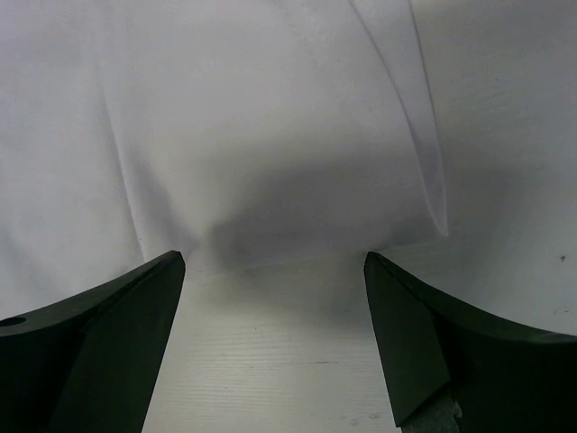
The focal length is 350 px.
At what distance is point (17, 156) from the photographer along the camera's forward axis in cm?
16.7

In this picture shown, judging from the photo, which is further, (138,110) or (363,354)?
(363,354)

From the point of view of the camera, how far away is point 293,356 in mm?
195

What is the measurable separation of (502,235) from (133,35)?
6.04 inches

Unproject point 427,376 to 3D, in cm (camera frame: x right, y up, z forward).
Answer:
(3.4, -3.8, 8.5)

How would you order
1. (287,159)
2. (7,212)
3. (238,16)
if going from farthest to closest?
(7,212) > (287,159) > (238,16)

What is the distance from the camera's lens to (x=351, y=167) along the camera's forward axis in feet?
0.430

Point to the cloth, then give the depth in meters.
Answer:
[270, 135], 0.132 meters

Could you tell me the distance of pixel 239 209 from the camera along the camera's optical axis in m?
0.153

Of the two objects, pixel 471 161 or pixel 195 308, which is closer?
pixel 471 161

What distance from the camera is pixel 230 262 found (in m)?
0.170

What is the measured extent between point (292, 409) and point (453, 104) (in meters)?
0.199

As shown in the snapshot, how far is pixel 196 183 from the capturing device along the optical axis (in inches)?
5.96

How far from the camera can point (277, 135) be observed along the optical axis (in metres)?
0.132

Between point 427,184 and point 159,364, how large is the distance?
11.5cm

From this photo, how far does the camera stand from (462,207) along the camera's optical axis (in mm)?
129

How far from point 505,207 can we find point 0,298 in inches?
11.79

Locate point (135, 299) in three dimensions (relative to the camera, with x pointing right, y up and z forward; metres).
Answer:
(-0.045, -0.023, 0.103)
